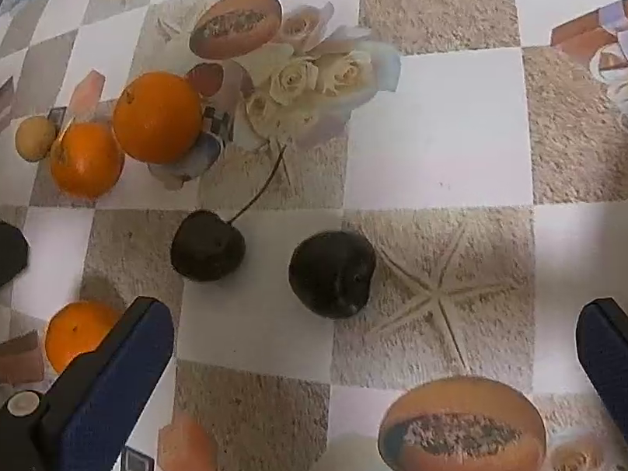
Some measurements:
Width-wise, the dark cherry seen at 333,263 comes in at three centimetres.
